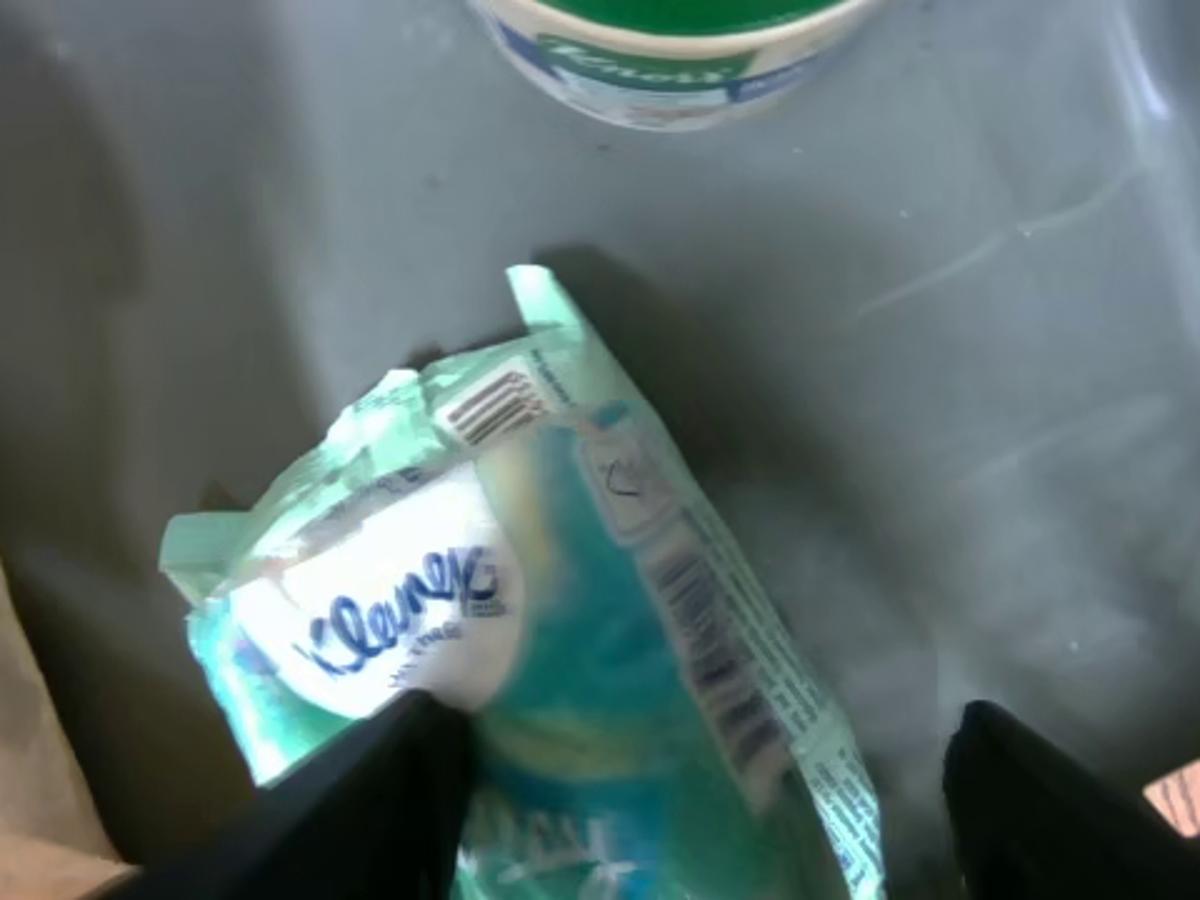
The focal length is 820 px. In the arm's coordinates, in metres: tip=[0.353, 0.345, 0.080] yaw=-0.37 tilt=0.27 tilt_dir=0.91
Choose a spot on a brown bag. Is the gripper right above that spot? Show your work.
Brown bag: pixel (1, 833)
Spot straight below the gripper: (692, 740)
Offset right in the picture ~ -0.108 m
Offset up in the picture ~ -0.036 m
Picture right, in the arm's axes = (cos(yaw), sin(yaw)) = (cos(-0.37), sin(-0.37)) = (0.932, -0.362)
Picture up, in the arm's axes = (-sin(yaw), cos(yaw)) = (0.362, 0.932)
Move = offset right * picture right + offset up * picture up = -0.108 * (0.932, -0.362) + (-0.036) * (0.362, 0.932) = (-0.114, 0.006) m
New position = tip + move = (0.353, 0.345) + (-0.114, 0.006) = (0.239, 0.351) m
Length of the move = sqrt((-0.114)**2 + 0.006**2) = 0.114 m
Lined up (within 0.02 m)? 0.114 >= 0.02, so no
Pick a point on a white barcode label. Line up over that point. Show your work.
White barcode label: pixel (501, 403)
Spot straight below the gripper: (692, 740)
Offset right in the picture ~ -0.025 m
Offset up in the picture ~ 0.036 m
Picture right, in the arm's axes = (cos(yaw), sin(yaw)) = (cos(-0.37), sin(-0.37)) = (0.932, -0.362)
Picture up, in the arm's axes = (-sin(yaw), cos(yaw)) = (0.362, 0.932)
Move = offset right * picture right + offset up * picture up = -0.025 * (0.932, -0.362) + 0.036 * (0.362, 0.932) = (-0.010, 0.043) m
New position = tip + move = (0.353, 0.345) + (-0.010, 0.043) = (0.343, 0.388) m
Length of the move = sqrt((-0.010)**2 + 0.043**2) = 0.044 m
Lined up to begin with (within 0.02 m)? 0.044 >= 0.02, so no
